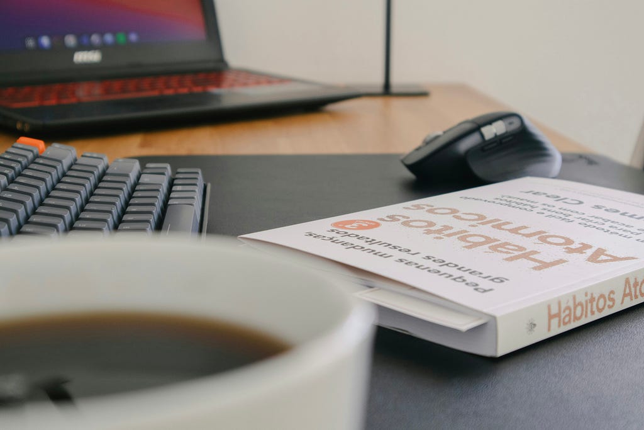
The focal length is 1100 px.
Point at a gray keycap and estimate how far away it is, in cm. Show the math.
Position in the image: (47, 221)
Endpoints: (27, 220), (64, 225)
Size in pixels = √((64 - 27)² + (225 - 220)²) = 37 px
True size ≈ 2.0 cm
Depth = focal length × true size / size in pixels = 1100 × 2.0 / 37 = 59.5 cm
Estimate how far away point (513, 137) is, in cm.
76.9
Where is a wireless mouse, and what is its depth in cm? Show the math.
Position in the image: (486, 151)
Endpoints: (402, 157), (556, 148)
Size in pixels = √((556 - 402)² + (157 - 148)²) = 154 px
True size ≈ 10.6 cm
Depth = focal length × true size / size in pixels = 1100 × 10.6 / 154 = 75.7 cm
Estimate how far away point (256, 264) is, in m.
0.385
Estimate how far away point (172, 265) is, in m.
0.388
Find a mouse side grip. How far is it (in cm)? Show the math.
Position in the image: (517, 158)
Endpoints: (468, 165), (558, 151)
Size in pixels = √((558 - 468)² + (165 - 151)²) = 91 px
True size ≈ 6.3 cm
Depth = focal length × true size / size in pixels = 1100 × 6.3 / 91 = 76.2 cm
